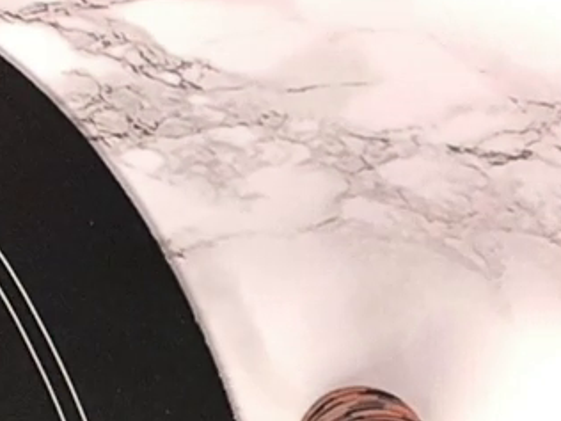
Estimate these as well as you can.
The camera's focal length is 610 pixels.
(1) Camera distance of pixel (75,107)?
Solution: Approx. 7.7 inches.
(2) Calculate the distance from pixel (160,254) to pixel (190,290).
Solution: Approx. 0.6 inches.
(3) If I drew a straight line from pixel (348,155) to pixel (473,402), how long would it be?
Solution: Approx. 3.5 inches.
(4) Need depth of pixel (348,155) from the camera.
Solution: Approx. 7.7 inches.
